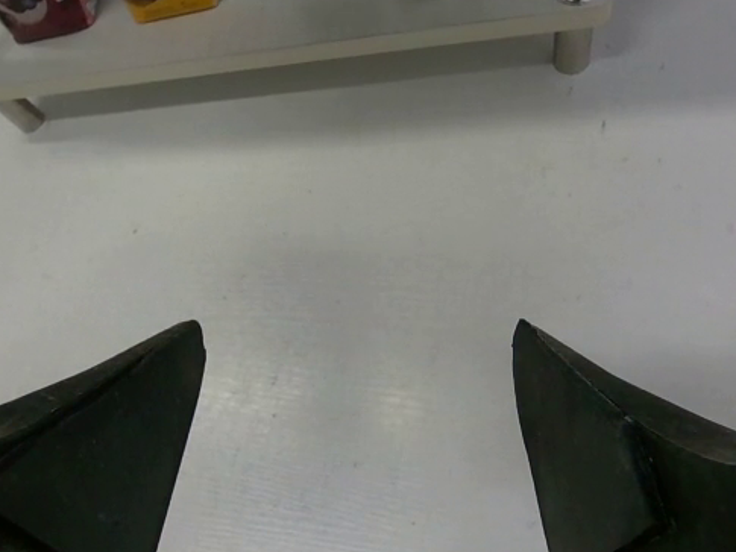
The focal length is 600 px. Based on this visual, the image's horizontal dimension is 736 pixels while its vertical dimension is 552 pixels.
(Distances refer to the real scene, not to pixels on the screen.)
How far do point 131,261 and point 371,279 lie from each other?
185 millimetres

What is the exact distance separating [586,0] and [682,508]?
360 mm

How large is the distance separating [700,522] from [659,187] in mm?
347

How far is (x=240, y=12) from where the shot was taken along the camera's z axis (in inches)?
16.68

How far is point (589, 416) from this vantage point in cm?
9.3

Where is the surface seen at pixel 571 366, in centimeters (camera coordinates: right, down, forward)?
(3.8, 1.7, 11.0)

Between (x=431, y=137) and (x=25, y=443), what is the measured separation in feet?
1.226

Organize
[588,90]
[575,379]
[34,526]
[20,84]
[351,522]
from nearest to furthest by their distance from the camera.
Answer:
[34,526] < [575,379] < [351,522] < [588,90] < [20,84]

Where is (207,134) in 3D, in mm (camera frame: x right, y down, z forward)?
(-128, -113, 474)

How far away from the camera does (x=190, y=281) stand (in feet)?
1.387

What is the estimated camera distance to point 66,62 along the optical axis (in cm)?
45.1

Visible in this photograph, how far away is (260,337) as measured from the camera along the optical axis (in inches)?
15.41

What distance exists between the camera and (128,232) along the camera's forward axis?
1.490 feet

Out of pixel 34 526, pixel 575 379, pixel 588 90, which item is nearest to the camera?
pixel 34 526

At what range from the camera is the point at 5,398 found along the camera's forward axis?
422mm

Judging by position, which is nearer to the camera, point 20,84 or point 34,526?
point 34,526

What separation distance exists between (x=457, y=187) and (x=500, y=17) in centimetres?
10.9

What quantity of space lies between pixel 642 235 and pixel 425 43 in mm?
183

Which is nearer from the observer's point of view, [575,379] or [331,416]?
[575,379]

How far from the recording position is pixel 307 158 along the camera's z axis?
0.440 m

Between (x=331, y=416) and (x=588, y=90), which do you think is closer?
(x=331, y=416)

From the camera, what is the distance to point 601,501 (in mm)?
88

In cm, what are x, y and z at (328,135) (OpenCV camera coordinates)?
(-2.9, -10.4, 44.3)
